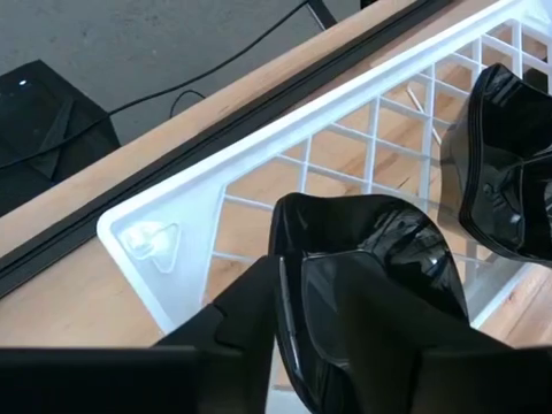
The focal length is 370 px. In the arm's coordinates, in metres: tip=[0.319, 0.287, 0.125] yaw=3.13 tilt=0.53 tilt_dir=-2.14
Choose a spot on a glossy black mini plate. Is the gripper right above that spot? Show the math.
Glossy black mini plate: at (363, 270)
Where the gripper would land: (295, 273)
Offset right in the image ≈ 0.008 m
Offset up in the image ≈ 0.002 m
Image right, in the arm's axes = (cos(yaw), sin(yaw)) = (cos(3.13), sin(3.13)) = (-1.000, 0.012)
Image up, in the arm's axes = (-sin(yaw), cos(yaw)) = (-0.012, -1.000)
Move = offset right × image right + offset up × image up = 0.008 × (-1.000, 0.012) + 0.002 × (-0.012, -1.000) = (-0.008, -0.002) m
Target = tip + move = (0.319, 0.287) + (-0.008, -0.002) = (0.311, 0.285) m
Distance to move = √((-0.008)² + (-0.002)²) = 0.008 m
Lined up (within 0.02 m)? 0.008 < 0.02, so yes
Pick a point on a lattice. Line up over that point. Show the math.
Lattice: at (363, 138)
Where the gripper would land: (295, 273)
Offset right in the image ≈ 0.058 m
Offset up in the image ≈ 0.065 m
Image right, in the arm's axes = (cos(yaw), sin(yaw)) = (cos(3.13), sin(3.13)) = (-1.000, 0.012)
Image up, in the arm's axes = (-sin(yaw), cos(yaw)) = (-0.012, -1.000)
Move = offset right × image right + offset up × image up = 0.058 × (-1.000, 0.012) + 0.065 × (-0.012, -1.000) = (-0.059, -0.064) m
Target = tip + move = (0.319, 0.287) + (-0.059, -0.064) = (0.260, 0.223) m
Distance to move = √((-0.059)² + (-0.064)²) = 0.087 m
Lined up before moving (within 0.02 m)? 0.087 ≥ 0.02, so no
